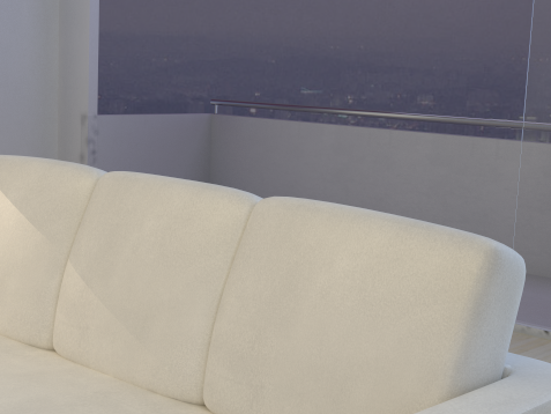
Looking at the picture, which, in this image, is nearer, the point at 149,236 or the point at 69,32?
the point at 149,236

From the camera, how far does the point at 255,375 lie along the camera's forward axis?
2171 mm

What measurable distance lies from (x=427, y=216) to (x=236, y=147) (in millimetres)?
1672

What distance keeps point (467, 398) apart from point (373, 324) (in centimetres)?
25

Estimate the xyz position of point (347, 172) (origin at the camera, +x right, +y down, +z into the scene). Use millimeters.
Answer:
(463, -220, 6687)

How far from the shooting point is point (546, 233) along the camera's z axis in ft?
15.0

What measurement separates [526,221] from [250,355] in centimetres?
272

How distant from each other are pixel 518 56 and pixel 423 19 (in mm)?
959

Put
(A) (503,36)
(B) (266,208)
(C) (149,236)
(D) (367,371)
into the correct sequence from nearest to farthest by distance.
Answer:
(D) (367,371) < (B) (266,208) < (C) (149,236) < (A) (503,36)

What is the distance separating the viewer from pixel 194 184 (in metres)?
2.49

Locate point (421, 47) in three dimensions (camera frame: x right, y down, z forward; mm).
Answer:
(1378, -1507, 9853)

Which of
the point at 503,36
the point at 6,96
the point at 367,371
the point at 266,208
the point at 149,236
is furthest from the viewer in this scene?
the point at 503,36

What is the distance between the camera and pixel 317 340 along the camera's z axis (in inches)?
82.1

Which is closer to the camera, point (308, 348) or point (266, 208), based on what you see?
point (308, 348)

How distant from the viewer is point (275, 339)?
84.7 inches

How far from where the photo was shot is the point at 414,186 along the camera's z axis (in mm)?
6348

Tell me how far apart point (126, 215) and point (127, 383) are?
421 mm

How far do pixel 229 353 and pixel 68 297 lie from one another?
59 centimetres

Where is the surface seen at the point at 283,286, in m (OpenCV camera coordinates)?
(0.02, 0.17, 2.18)

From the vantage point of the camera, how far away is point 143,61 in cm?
996

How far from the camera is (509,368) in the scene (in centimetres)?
206

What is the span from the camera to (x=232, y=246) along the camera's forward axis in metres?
2.36

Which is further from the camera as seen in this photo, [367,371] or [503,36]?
[503,36]
